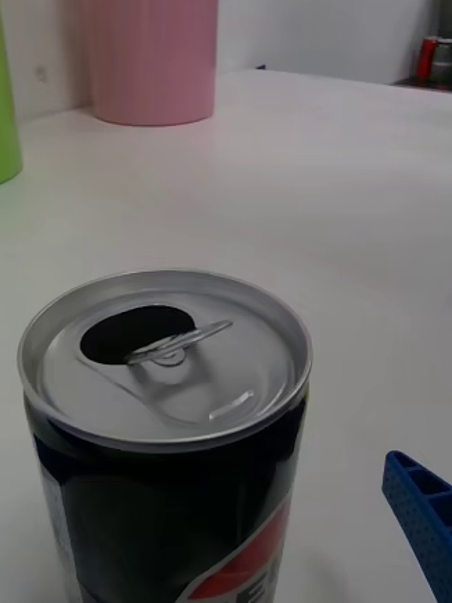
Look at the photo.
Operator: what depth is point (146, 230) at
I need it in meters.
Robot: 0.385 meters
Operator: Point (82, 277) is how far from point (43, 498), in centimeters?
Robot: 16.3 centimeters
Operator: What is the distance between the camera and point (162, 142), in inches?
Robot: 22.8 inches
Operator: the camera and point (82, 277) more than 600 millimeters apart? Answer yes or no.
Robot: no
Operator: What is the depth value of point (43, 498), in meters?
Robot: 0.188 meters
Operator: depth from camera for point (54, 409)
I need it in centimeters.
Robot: 8.5 centimeters
